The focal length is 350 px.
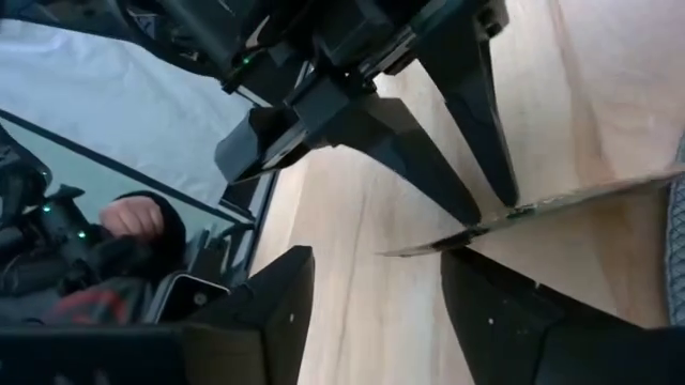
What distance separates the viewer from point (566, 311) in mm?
65

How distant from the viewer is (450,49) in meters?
0.119

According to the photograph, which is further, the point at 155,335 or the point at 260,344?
the point at 260,344

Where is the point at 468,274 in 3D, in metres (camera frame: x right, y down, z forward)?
(0.030, 0.020, 0.087)

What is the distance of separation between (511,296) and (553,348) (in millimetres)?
14

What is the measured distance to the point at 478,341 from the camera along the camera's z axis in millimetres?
83

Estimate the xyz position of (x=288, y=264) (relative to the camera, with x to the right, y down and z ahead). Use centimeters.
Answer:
(-1.5, 1.8, 8.9)

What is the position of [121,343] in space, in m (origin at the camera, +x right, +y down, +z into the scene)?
(-0.024, 0.016, 0.036)

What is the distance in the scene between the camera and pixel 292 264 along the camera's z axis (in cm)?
8.9

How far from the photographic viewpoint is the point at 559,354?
0.057m

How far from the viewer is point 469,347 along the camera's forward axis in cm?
8.9

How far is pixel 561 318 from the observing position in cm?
6.2

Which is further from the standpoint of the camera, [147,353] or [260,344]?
[260,344]

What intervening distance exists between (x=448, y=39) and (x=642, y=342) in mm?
103

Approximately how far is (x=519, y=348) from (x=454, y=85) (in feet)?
0.288

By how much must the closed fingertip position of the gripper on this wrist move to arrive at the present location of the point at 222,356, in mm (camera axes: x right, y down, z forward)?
(-26, 2, -64)

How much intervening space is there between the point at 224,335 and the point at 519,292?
59 millimetres

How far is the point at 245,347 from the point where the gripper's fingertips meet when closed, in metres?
0.062

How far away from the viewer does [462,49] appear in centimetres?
11.8

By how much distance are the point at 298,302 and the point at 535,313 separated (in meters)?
0.051

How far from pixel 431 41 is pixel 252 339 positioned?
0.355ft

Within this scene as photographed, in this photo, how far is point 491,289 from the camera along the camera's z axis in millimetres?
78
